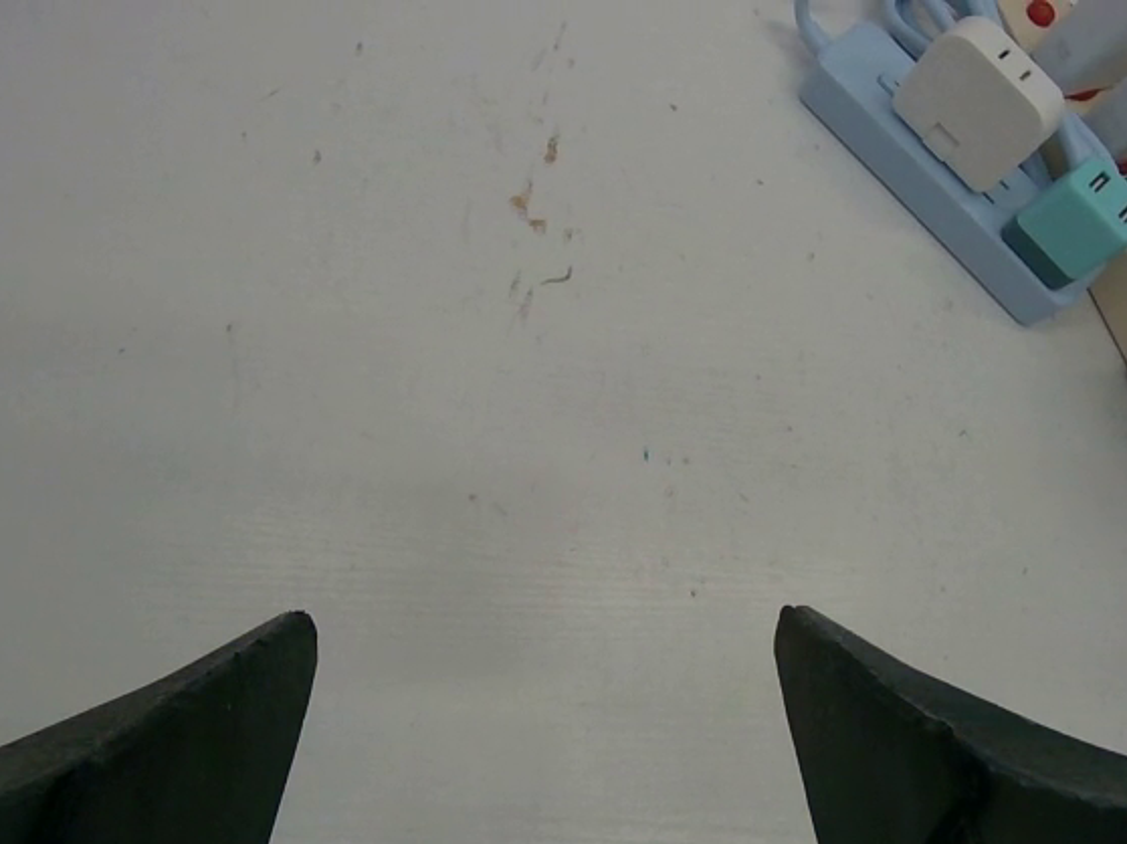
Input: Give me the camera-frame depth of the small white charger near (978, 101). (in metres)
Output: 0.338 m.
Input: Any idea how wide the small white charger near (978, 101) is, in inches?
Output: 2.5 in.
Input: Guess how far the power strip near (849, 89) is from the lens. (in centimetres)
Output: 37.9 cm.
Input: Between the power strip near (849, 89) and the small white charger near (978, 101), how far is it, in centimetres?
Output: 6.5 cm.
